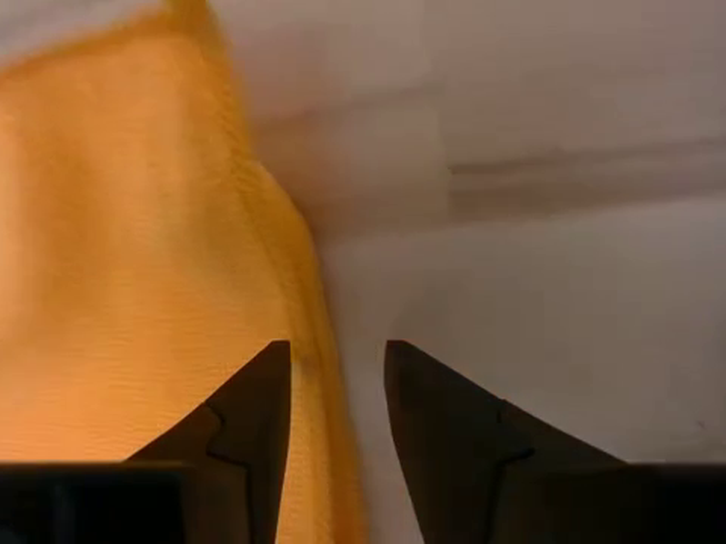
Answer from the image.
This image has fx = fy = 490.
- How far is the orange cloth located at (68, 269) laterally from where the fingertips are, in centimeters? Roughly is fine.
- Around 7 centimeters left.
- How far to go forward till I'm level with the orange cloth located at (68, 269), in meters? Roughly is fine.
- Around 0.03 meters to go.
